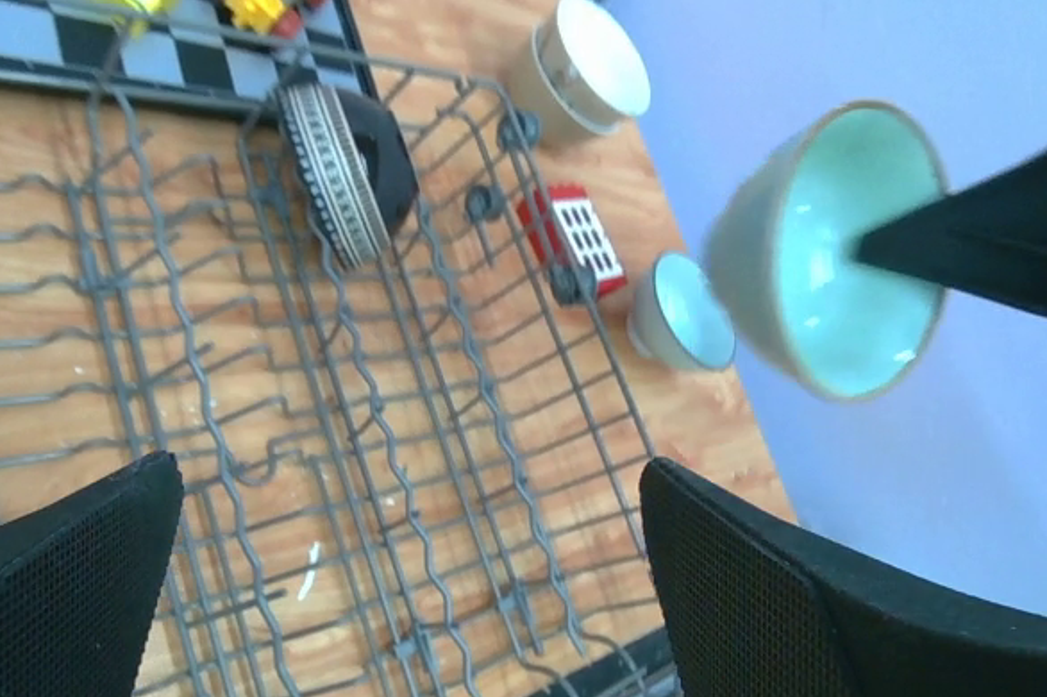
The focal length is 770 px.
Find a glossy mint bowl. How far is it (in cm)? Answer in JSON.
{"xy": [835, 319], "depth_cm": 34.4}
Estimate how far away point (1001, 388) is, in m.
0.67
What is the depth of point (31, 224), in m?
0.40
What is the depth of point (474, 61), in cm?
70.9
